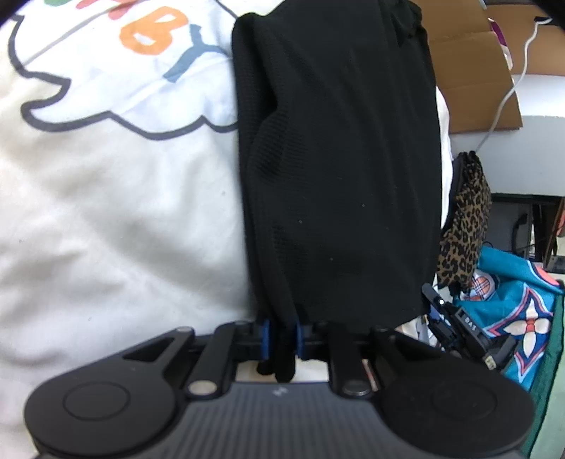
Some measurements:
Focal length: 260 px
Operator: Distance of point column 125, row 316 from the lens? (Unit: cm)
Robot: 8.3
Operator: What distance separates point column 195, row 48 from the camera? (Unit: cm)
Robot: 9.1
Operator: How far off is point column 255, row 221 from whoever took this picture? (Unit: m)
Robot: 0.115
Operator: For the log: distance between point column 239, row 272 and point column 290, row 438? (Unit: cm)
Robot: 8.2
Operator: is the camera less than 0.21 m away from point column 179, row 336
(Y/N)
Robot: Y
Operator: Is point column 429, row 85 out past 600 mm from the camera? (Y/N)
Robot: N
